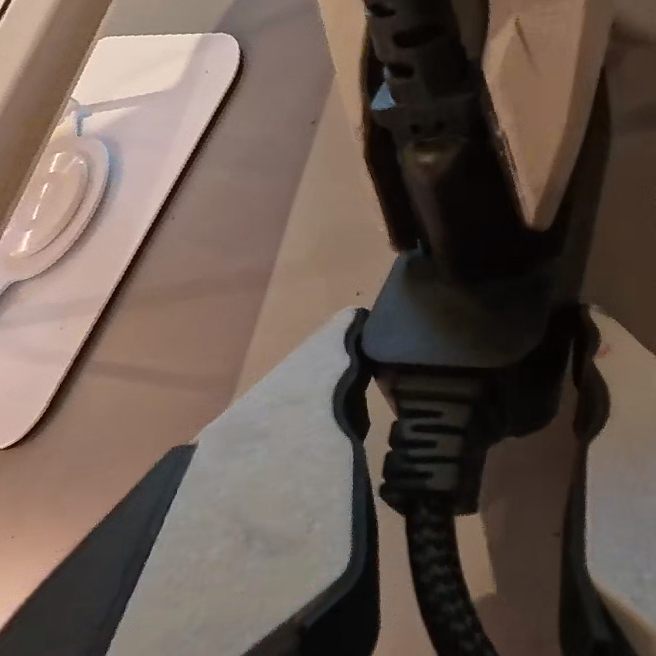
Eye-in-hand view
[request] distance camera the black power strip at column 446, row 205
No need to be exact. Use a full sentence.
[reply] The distance between the lens and the black power strip at column 446, row 205 is 11 cm.
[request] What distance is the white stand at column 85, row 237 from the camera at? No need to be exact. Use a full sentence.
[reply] The range from the camera to the white stand at column 85, row 237 is 35 cm.
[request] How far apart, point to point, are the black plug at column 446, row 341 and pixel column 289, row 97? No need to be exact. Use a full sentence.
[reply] The vector from the black plug at column 446, row 341 to pixel column 289, row 97 has a length of 21 cm.
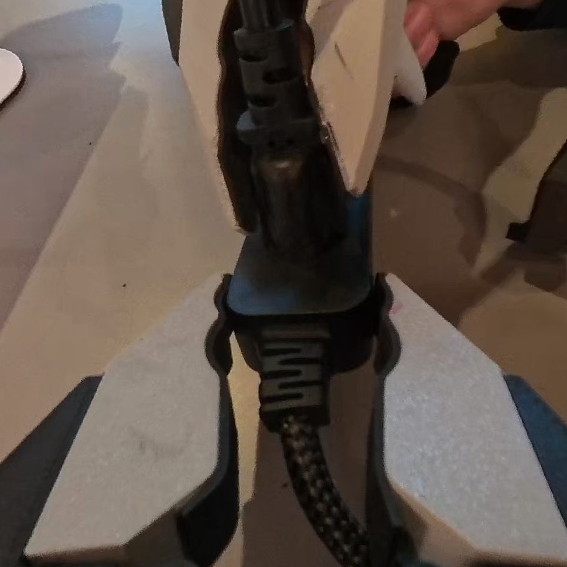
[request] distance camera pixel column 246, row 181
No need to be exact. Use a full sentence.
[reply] The distance between the lens and pixel column 246, row 181 is 14 cm.
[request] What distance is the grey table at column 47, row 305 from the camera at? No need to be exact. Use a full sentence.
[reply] The range from the camera to the grey table at column 47, row 305 is 21 cm.
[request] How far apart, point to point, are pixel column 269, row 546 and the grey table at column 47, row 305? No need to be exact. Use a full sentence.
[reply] The vector from pixel column 269, row 546 to the grey table at column 47, row 305 has a length of 14 cm.
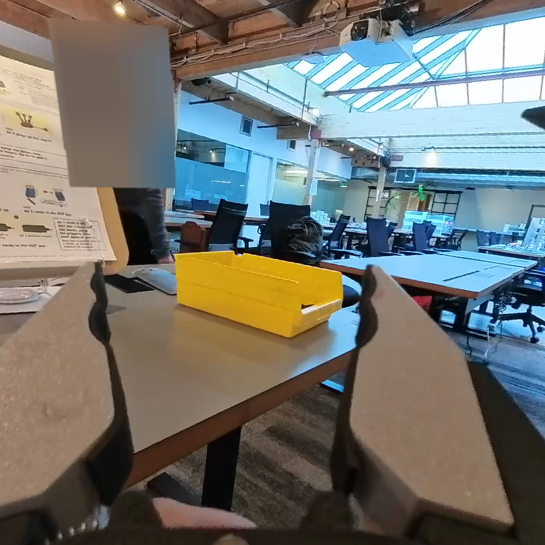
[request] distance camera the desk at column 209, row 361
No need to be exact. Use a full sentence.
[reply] The distance between the lens and the desk at column 209, row 361 is 51 cm.
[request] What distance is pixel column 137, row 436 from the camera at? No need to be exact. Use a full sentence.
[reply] The range from the camera to pixel column 137, row 436 is 33 cm.
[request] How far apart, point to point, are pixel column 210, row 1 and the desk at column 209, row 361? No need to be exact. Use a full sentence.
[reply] The vector from pixel column 210, row 1 to the desk at column 209, row 361 has a length of 583 cm.
